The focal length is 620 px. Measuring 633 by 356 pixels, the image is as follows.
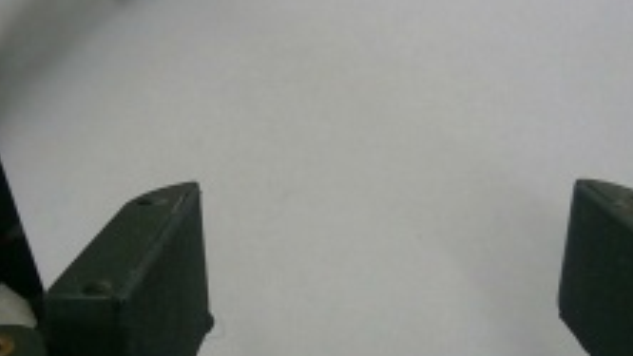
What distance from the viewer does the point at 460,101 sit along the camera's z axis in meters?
0.20

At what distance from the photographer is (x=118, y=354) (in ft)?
0.24

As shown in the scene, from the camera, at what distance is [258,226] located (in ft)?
0.72

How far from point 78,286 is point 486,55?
170mm

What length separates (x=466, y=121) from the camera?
200 millimetres

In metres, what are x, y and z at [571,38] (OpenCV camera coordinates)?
(0.080, -0.044, 0.197)

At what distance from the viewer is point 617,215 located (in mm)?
88

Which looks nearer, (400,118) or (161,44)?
(400,118)

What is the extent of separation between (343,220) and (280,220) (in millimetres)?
26

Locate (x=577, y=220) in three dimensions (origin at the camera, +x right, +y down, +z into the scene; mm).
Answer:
(42, 7, 98)

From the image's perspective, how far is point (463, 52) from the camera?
21.7 centimetres

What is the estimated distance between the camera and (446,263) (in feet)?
0.57

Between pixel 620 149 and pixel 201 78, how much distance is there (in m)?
0.19

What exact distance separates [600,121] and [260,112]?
0.13 metres

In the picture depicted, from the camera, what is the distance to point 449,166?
0.19 meters

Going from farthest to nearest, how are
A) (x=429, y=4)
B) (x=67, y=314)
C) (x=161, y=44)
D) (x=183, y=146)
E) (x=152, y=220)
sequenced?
1. (x=161, y=44)
2. (x=183, y=146)
3. (x=429, y=4)
4. (x=152, y=220)
5. (x=67, y=314)

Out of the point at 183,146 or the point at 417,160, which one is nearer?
the point at 417,160

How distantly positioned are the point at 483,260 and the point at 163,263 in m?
0.10

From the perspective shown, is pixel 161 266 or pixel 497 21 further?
pixel 497 21

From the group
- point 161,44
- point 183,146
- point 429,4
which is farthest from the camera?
point 161,44

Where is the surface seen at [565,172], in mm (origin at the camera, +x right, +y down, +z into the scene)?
(69, -1, 170)

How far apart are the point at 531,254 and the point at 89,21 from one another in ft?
1.07

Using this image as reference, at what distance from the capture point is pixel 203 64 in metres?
0.30
